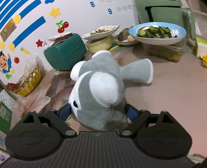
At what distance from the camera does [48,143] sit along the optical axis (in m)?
0.042

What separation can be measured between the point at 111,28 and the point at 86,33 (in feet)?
0.436

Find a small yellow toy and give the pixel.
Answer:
[203, 58]

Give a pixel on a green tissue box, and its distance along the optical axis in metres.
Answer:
(64, 51), 0.354 metres

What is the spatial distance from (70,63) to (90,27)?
274 mm

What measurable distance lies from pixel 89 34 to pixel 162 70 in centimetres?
40.1

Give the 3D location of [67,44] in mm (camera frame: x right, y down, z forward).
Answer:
(-127, -151, 360)

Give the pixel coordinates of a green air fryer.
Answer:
(167, 11)

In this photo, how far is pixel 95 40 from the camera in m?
0.402

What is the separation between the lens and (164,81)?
0.632ft

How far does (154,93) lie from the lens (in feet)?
0.609

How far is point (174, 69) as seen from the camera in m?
0.201

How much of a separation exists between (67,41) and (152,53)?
328 mm

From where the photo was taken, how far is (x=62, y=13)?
416 millimetres

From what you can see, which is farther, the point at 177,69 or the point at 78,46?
the point at 78,46

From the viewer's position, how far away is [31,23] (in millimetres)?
396

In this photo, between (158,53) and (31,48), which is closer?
(158,53)

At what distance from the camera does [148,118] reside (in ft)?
0.251

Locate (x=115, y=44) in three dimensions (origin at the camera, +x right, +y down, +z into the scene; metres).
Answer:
(0.081, -0.183, 0.440)

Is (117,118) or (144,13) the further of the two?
(144,13)

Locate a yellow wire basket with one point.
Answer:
(29, 80)
